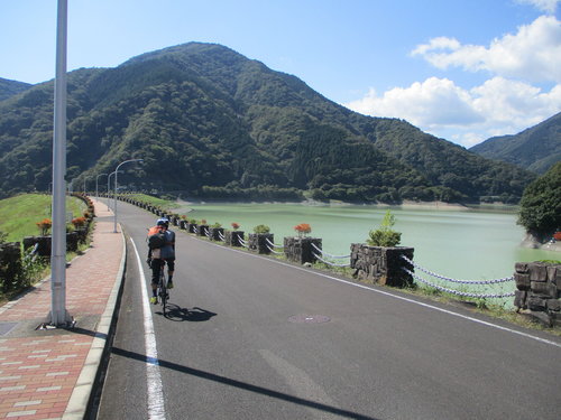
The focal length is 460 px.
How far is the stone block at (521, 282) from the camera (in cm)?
719.9
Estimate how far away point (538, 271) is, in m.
6.883
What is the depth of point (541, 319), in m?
6.773
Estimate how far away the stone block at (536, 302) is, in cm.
690.0
